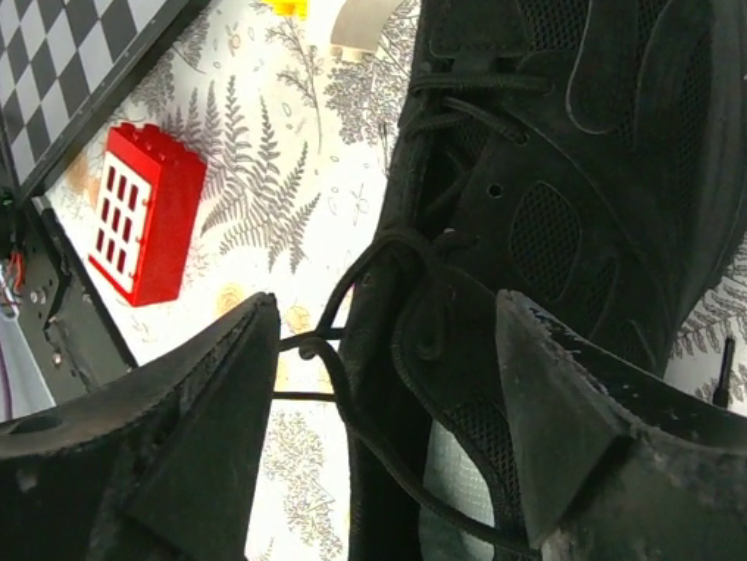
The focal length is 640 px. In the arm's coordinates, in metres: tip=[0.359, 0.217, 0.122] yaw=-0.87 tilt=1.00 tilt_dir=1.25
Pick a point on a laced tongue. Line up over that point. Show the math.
Laced tongue: at (399, 237)
Spot straight below the gripper: (440, 289)
Gap right in the picture ≈ -0.013 m
Gap up in the picture ≈ 0.012 m
Picture right, in the arm's axes = (cos(yaw), sin(yaw)) = (cos(-0.87), sin(-0.87)) = (0.645, -0.764)
Picture up, in the arm's axes = (-sin(yaw), cos(yaw)) = (0.764, 0.645)
Move = gap right * picture right + gap up * picture up = -0.013 * (0.645, -0.764) + 0.012 * (0.764, 0.645) = (0.001, 0.018) m
Target = tip + move = (0.359, 0.217) + (0.001, 0.018) = (0.360, 0.235) m
Distance to move = sqrt(0.001^2 + 0.018^2) = 0.018 m
Lined up before the move (within 0.02 m)? 0.018 < 0.02, so yes
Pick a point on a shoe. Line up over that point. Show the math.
Shoe: at (572, 193)
Spot straight below the gripper: (440, 289)
Gap right in the picture ≈ 0.025 m
Gap up in the picture ≈ 0.025 m
Picture right, in the arm's axes = (cos(yaw), sin(yaw)) = (cos(-0.87), sin(-0.87)) = (0.645, -0.764)
Picture up, in the arm's axes = (-sin(yaw), cos(yaw)) = (0.764, 0.645)
Move = gap right * picture right + gap up * picture up = 0.025 * (0.645, -0.764) + 0.025 * (0.764, 0.645) = (0.035, -0.003) m
Target = tip + move = (0.359, 0.217) + (0.035, -0.003) = (0.394, 0.214) m
Distance to move = sqrt(0.035^2 + (-0.003)^2) = 0.035 m
Lined up before the move (within 0.02 m)? 0.035 >= 0.02, so no
